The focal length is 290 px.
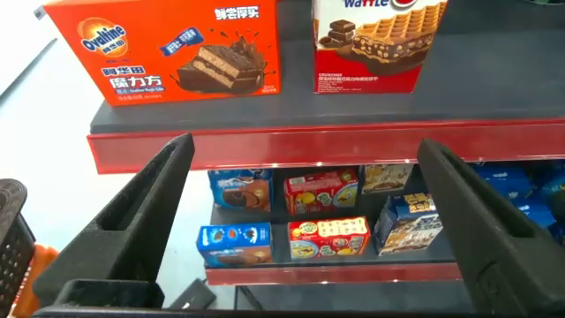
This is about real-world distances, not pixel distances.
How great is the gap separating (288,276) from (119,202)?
496 mm

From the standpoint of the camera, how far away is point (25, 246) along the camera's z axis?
0.298 metres

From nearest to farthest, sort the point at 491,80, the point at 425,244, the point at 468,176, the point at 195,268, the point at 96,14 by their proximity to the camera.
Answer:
1. the point at 468,176
2. the point at 96,14
3. the point at 491,80
4. the point at 425,244
5. the point at 195,268

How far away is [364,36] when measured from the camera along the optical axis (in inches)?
9.01

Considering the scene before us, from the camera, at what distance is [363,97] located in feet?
0.882

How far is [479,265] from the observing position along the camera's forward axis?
8.5 cm

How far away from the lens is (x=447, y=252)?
53.0 cm

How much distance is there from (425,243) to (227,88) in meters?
0.443

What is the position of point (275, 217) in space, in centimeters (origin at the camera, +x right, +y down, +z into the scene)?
(-1.0, 11.5, 59.1)

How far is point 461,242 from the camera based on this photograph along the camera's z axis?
0.095 meters

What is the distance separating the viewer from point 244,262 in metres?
0.516

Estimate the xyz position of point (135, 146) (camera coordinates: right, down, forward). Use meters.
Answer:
(-0.129, -0.012, 0.261)

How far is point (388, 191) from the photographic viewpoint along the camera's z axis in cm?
60.6

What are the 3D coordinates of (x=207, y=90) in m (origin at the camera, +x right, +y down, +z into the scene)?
(-0.066, -0.063, 0.264)

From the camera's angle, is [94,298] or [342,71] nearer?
[94,298]

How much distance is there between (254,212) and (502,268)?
0.540 meters

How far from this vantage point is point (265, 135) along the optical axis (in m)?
0.252

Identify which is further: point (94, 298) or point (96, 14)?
point (96, 14)

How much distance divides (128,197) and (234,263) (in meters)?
0.462

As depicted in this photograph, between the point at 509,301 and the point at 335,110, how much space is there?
20.2 cm

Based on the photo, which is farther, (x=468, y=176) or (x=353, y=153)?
(x=353, y=153)

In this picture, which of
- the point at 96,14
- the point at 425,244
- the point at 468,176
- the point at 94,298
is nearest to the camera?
the point at 94,298

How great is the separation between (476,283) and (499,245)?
17 millimetres
